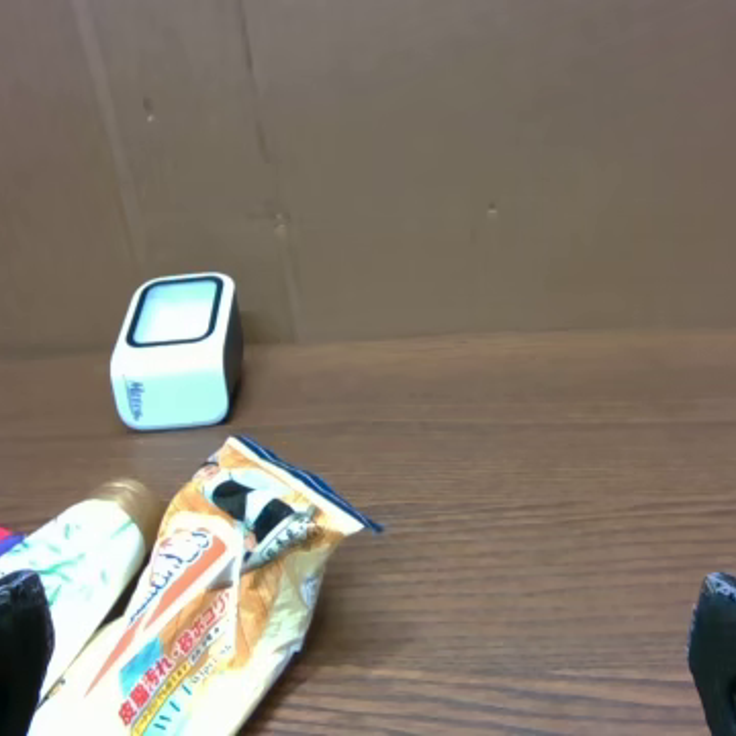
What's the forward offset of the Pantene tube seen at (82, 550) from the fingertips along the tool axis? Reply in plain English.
About 194mm along the axis.
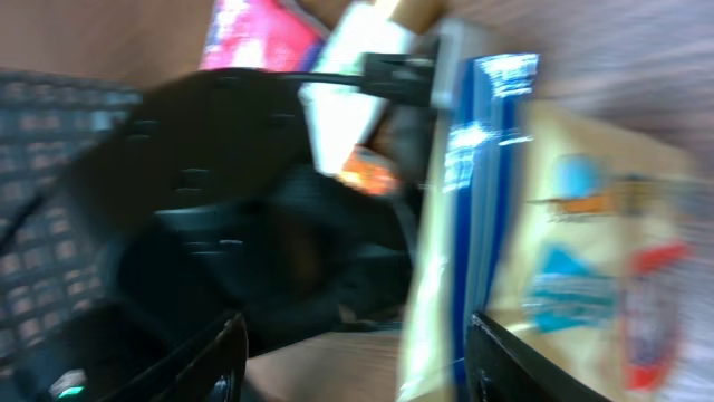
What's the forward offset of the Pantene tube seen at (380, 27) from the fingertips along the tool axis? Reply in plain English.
About 185mm along the axis.
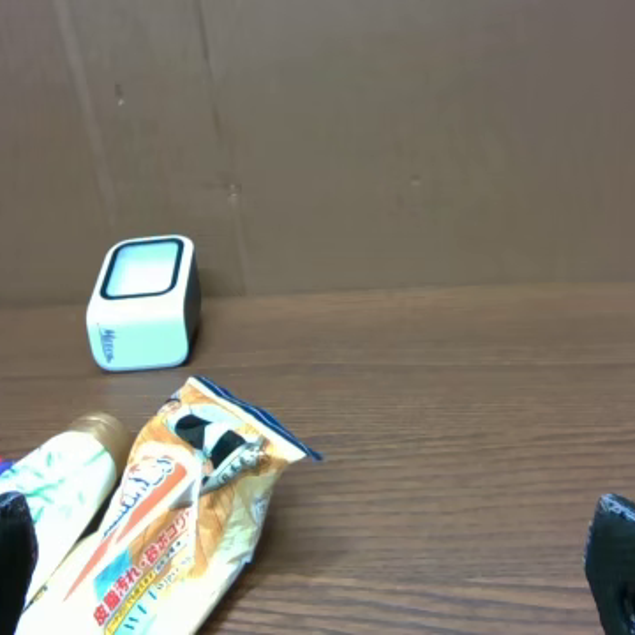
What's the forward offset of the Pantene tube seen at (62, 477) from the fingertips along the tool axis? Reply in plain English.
About 193mm along the axis.
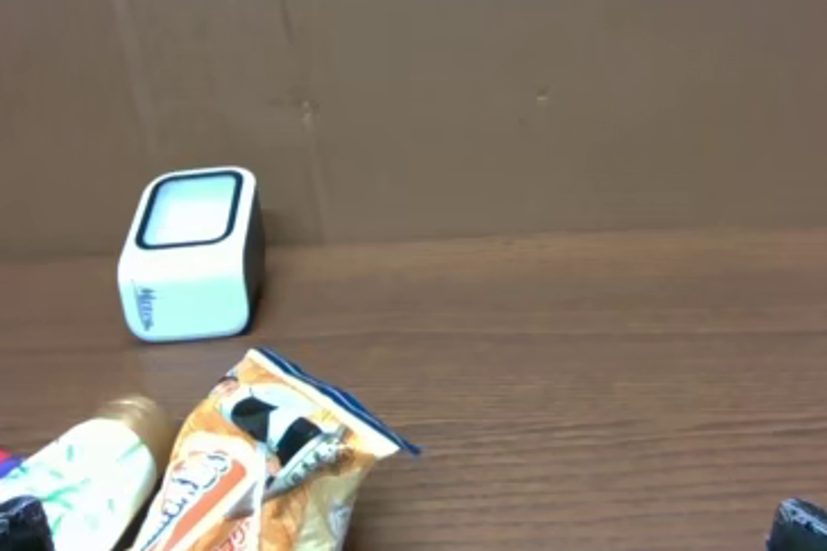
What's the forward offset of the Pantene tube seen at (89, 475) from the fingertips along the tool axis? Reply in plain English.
About 194mm along the axis.
